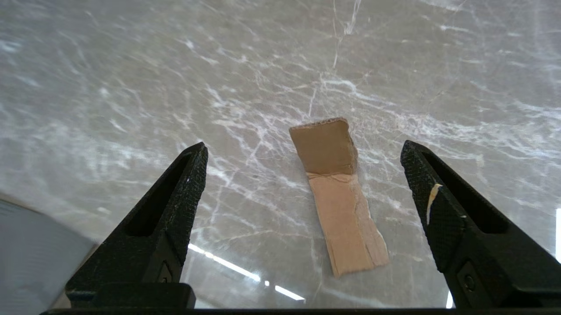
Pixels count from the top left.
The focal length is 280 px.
Find the true width of the scrap. Answer in mm. Answer in JSON.
Answer:
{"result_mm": 40}
Need the scrap's length. Answer in mm. Answer in JSON.
Answer:
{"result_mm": 114}
What is the depth value of the scrap? Answer in mm. Answer in JSON.
Answer:
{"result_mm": 234}
